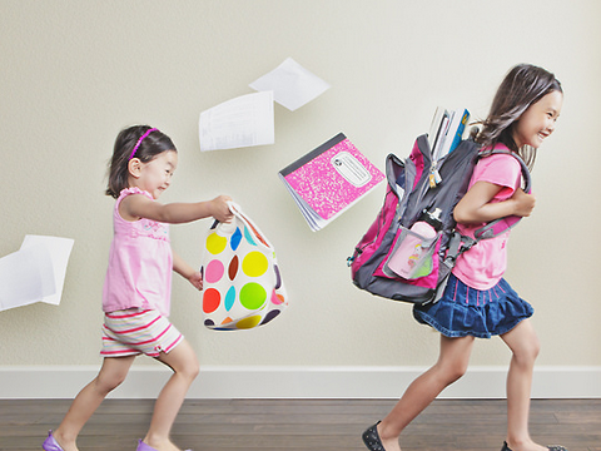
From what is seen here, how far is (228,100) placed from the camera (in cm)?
234

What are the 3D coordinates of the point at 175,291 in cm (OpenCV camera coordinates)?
(-47, 25, 244)

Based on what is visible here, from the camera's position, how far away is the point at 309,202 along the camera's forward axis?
2248 millimetres

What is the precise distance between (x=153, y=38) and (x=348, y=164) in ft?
2.92

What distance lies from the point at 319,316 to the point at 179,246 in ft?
1.94

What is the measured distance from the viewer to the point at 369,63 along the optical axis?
236cm

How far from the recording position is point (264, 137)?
227 cm

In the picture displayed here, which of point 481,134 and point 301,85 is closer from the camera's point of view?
point 481,134

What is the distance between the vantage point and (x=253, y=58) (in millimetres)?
2403

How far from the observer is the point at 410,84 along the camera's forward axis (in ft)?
7.70

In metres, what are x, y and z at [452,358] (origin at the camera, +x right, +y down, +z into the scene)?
(0.37, 0.33, 1.53)

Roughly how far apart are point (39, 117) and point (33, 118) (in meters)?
0.03

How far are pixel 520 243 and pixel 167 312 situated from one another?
1.30 meters

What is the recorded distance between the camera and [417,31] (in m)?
2.35

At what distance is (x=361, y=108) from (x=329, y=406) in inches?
43.0

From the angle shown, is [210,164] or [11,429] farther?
[210,164]

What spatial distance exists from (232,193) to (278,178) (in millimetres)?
186

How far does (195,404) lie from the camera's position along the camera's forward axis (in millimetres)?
2307

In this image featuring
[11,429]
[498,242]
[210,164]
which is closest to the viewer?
[498,242]

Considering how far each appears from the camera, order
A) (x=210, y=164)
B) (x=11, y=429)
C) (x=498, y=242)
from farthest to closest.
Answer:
(x=210, y=164)
(x=11, y=429)
(x=498, y=242)

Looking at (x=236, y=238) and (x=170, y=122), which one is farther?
(x=170, y=122)

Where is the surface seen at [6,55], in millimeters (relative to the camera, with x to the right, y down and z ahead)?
(-1112, -643, 2506)

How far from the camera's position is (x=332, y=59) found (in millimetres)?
2372
